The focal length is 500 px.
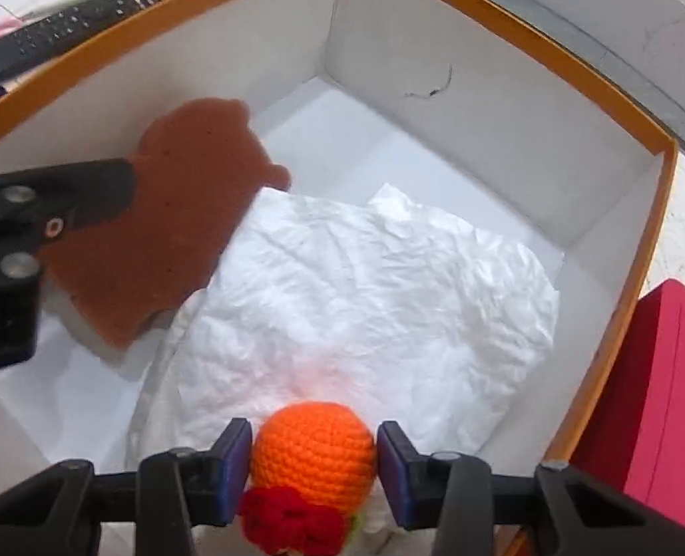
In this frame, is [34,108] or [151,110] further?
[151,110]

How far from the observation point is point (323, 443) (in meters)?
0.11

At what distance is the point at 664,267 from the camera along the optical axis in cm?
31.2

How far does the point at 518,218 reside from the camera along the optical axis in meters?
0.29

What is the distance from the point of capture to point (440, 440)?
164 mm

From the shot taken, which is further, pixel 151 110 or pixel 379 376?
pixel 151 110

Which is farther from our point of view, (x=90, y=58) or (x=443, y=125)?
(x=443, y=125)

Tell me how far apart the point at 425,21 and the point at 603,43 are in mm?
1429

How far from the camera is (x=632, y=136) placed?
214 mm

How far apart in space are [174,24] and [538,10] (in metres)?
1.49

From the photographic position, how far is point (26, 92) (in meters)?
0.14

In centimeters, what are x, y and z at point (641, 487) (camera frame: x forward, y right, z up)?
(10.9, 8.3, -5.5)

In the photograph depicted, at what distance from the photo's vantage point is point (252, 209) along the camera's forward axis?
0.17 metres

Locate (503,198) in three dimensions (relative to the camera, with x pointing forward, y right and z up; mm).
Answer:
(296, 100, 50)

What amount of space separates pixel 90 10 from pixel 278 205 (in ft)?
0.95

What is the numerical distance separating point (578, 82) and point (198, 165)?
0.19m

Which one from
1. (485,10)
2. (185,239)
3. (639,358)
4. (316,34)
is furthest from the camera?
(316,34)

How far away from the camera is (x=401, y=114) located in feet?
1.00

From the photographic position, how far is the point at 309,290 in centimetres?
16.6

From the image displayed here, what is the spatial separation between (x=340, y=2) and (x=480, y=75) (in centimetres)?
9.6

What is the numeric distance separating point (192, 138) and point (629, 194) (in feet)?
0.72

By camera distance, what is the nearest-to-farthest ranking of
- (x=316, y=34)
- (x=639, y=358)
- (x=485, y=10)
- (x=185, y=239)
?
(x=639, y=358), (x=185, y=239), (x=485, y=10), (x=316, y=34)

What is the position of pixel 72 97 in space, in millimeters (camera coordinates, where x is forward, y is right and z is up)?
(162, -102, 71)
